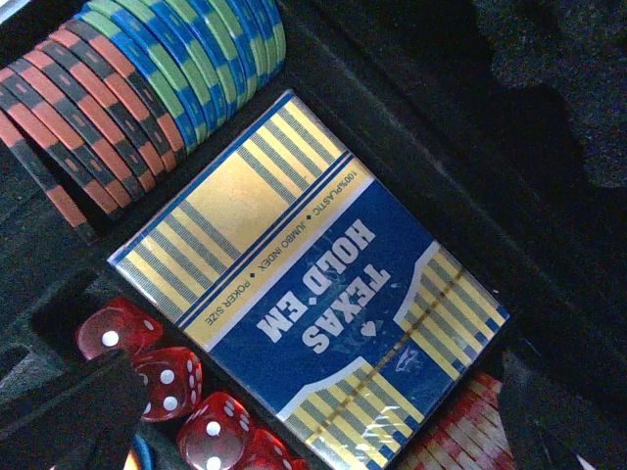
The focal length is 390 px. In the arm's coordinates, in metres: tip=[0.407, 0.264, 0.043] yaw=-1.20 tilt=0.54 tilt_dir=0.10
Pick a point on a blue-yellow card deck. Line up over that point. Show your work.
Blue-yellow card deck: pixel (288, 263)
Where the gripper would land: (315, 364)
Error right in the picture: about -0.007 m
Error up in the picture: about 0.026 m
Picture right, in the arm's axes = (cos(yaw), sin(yaw)) = (cos(-1.20), sin(-1.20)) = (0.362, -0.932)
Picture up, in the arm's axes = (-sin(yaw), cos(yaw)) = (0.932, 0.362)
Move = error right * picture right + error up * picture up = -0.007 * (0.362, -0.932) + 0.026 * (0.932, 0.362) = (0.022, 0.016) m
Target = tip + move = (0.407, 0.264) + (0.022, 0.016) = (0.429, 0.280) m
Length of the move = sqrt(0.022^2 + 0.016^2) = 0.027 m
Lined up to begin with (within 0.02 m)? 0.027 >= 0.02, so no
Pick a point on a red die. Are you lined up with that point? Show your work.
Red die: pixel (120, 325)
Where the gripper would land: (315, 364)
Error right in the picture: about -0.051 m
Error up in the picture: about 0.010 m
Picture right, in the arm's axes = (cos(yaw), sin(yaw)) = (cos(-1.20), sin(-1.20)) = (0.362, -0.932)
Picture up, in the arm's axes = (-sin(yaw), cos(yaw)) = (0.932, 0.362)
Move = error right * picture right + error up * picture up = -0.051 * (0.362, -0.932) + 0.010 * (0.932, 0.362) = (-0.009, 0.051) m
Target = tip + move = (0.407, 0.264) + (-0.009, 0.051) = (0.398, 0.315) m
Length of the move = sqrt((-0.009)^2 + 0.051^2) = 0.052 m
Lined up (within 0.02 m)? 0.052 >= 0.02, so no
